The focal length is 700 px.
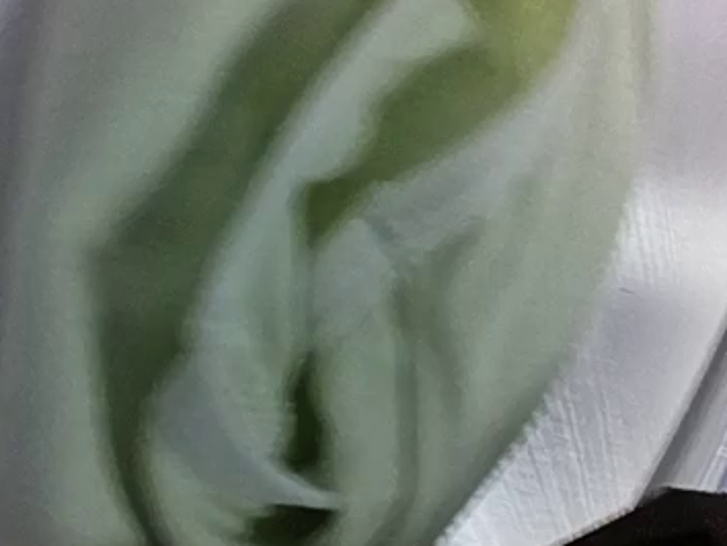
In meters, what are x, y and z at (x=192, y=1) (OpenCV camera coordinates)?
(-0.018, -0.029, 0.069)

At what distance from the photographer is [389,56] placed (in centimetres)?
8.5

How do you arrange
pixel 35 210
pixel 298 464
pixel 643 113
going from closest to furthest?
pixel 35 210
pixel 298 464
pixel 643 113

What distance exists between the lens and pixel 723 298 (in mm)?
268

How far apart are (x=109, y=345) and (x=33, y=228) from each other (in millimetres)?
15

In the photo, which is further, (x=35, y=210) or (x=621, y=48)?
(x=621, y=48)

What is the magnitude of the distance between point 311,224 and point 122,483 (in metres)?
0.04

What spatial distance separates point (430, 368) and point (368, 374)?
10 mm

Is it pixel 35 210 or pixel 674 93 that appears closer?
pixel 35 210

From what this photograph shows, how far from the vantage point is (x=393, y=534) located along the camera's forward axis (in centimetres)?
9.6

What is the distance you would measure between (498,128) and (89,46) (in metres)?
0.06

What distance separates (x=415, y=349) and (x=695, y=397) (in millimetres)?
225

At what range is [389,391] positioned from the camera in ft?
0.30

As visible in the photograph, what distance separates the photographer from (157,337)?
7.3 cm

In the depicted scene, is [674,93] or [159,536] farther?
[674,93]

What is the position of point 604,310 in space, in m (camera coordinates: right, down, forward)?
(0.062, 0.009, 0.172)

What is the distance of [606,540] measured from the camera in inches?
4.93

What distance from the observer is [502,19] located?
98 millimetres

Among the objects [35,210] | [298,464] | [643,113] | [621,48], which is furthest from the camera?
[643,113]

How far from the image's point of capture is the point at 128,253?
0.229 feet

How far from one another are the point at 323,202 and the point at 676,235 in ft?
0.52

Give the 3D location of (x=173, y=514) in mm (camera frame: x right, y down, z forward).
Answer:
(-22, 28, 76)

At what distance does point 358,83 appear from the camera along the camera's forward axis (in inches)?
3.25
